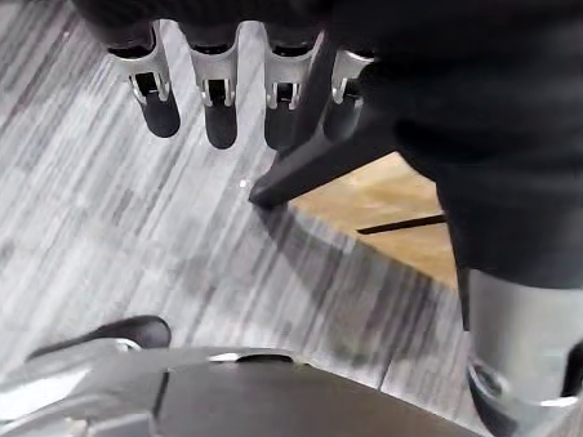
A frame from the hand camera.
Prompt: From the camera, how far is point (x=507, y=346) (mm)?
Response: 95

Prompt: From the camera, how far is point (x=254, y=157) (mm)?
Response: 621

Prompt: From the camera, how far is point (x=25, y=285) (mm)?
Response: 495

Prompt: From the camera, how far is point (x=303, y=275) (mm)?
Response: 606

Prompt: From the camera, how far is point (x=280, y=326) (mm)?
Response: 581

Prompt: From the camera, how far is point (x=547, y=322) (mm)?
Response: 85

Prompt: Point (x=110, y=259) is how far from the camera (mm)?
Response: 531

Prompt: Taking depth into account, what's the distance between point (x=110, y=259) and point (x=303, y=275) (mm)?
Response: 287

